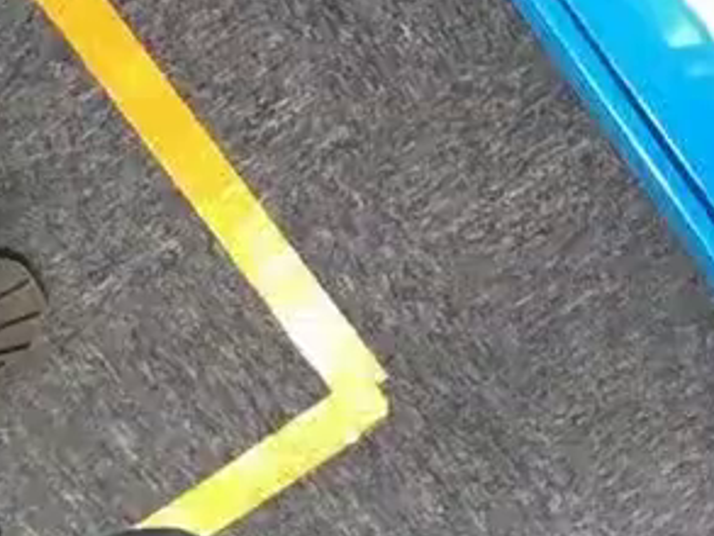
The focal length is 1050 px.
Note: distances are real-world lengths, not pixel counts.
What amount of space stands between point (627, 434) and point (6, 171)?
1.722ft

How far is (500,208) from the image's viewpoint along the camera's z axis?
0.820 meters

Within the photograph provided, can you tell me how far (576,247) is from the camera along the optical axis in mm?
835

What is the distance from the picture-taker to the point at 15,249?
0.782 meters

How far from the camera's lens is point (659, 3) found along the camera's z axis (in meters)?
0.557

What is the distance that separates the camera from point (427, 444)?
2.822 feet

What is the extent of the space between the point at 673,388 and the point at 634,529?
120mm

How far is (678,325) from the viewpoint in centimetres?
86.0

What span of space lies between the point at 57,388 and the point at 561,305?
0.397 m

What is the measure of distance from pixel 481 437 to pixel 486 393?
3.6 cm

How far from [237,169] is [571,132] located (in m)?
0.249

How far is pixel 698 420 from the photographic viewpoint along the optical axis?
0.881 metres

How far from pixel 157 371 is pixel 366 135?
0.246m

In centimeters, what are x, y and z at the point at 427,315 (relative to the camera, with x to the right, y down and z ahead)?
(5.0, 3.5, 83.4)

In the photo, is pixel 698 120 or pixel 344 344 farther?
pixel 344 344

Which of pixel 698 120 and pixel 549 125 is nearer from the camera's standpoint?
pixel 698 120

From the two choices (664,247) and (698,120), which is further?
(664,247)

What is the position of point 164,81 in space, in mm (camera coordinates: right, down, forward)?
(-145, -140, 767)

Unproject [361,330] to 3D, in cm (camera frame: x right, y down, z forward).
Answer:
(0.0, 4.7, 82.9)

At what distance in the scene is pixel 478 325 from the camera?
841 mm

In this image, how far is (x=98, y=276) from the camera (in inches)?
31.28
